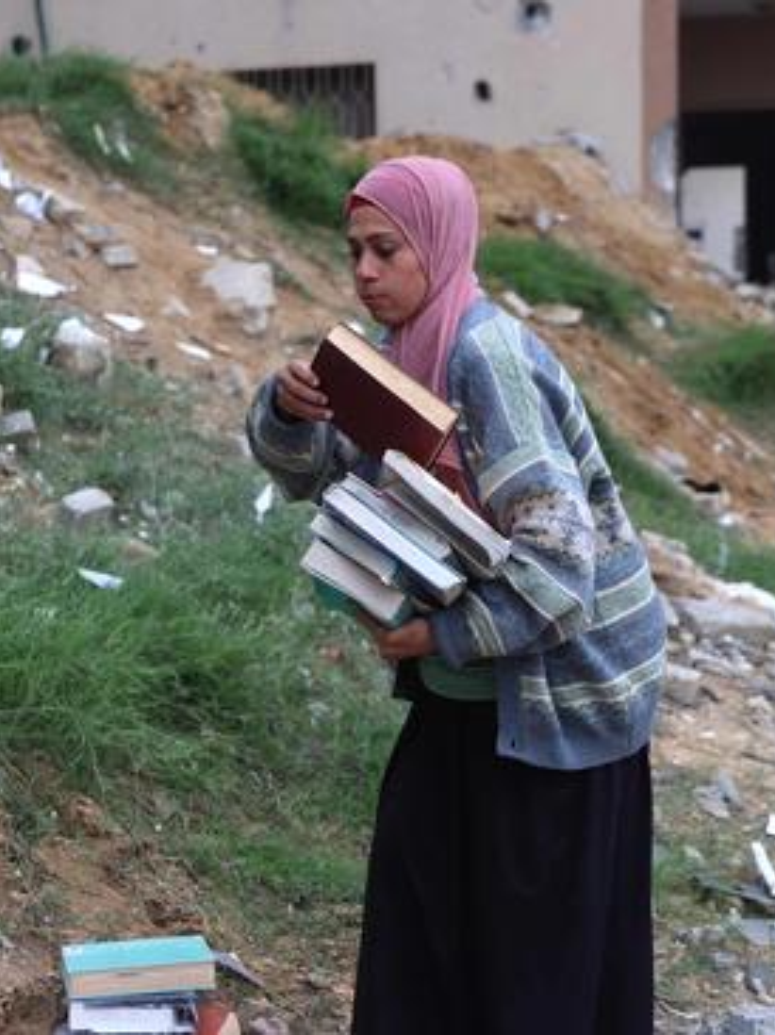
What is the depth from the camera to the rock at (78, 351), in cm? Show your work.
Opposite edges: (51, 348), (113, 348)
Real size parallel to the image plane ≈ 21.4 cm
Apparent size = 113 − 51 = 62 px
Focal length ≈ 1920 px
Distance = focal length × real size / apparent size = 1920 × 21.4 / 62 = 662.7 cm
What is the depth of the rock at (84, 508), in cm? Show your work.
Opposite edges: (59, 505), (115, 505)
Real size parallel to the image plane ≈ 16.4 cm
Apparent size = 115 − 59 = 56 px
Distance = focal length × real size / apparent size = 1920 × 16.4 / 56 = 562.3 cm
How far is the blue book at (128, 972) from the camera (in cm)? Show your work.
Opposite edges: (61, 972), (216, 960)
Real size parallel to the image plane ≈ 28.5 cm
Apparent size = √((216 − 61)² + (972 − 960)²) = 155 px
Distance = focal length × real size / apparent size = 1920 × 28.5 / 155 = 353.0 cm
